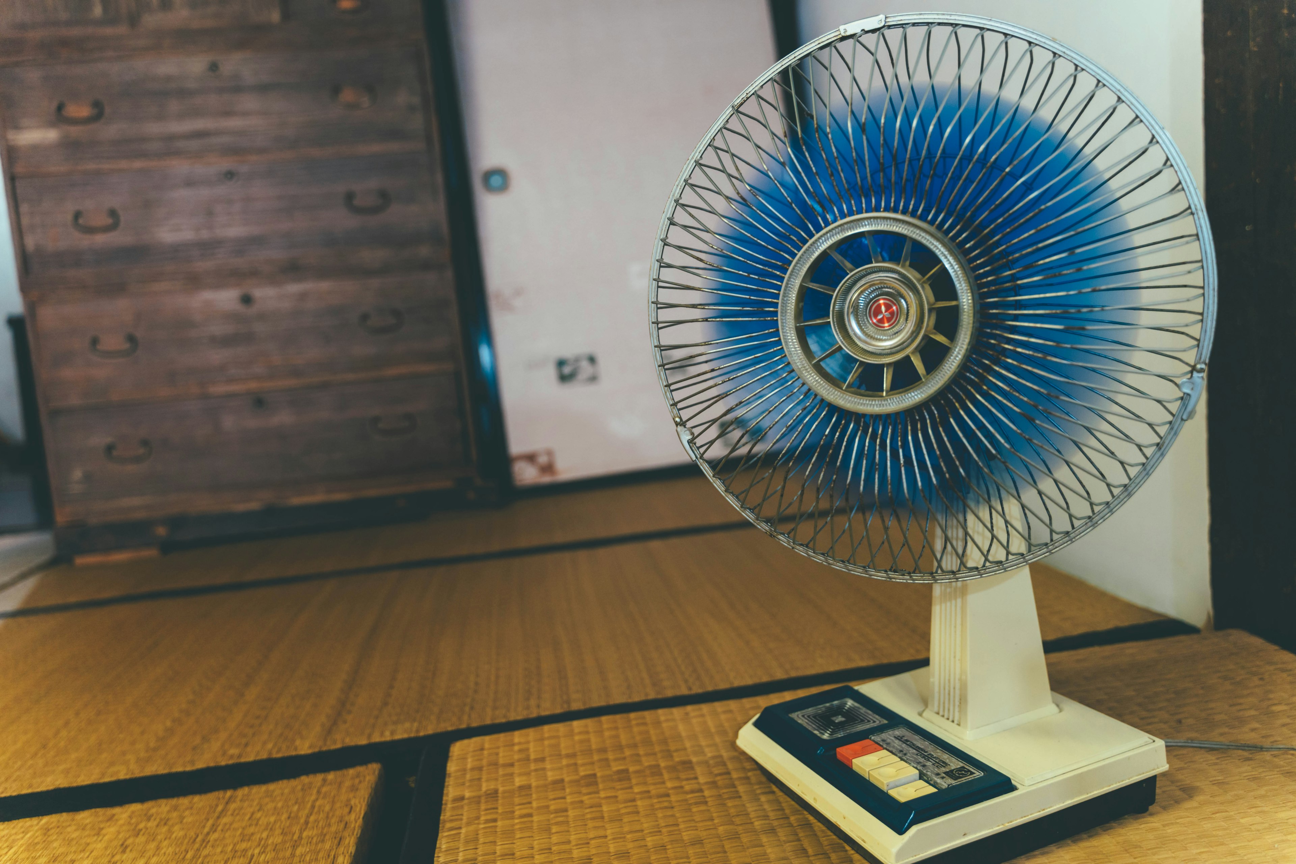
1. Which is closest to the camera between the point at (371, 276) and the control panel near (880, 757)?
control panel near (880, 757)
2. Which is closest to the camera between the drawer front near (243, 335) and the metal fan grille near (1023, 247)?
metal fan grille
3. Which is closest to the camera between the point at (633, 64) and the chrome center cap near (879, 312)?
chrome center cap near (879, 312)
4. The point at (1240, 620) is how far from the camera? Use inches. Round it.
33
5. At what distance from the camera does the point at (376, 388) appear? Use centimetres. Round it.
161
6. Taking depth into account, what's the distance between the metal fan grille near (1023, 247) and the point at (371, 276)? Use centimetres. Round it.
123
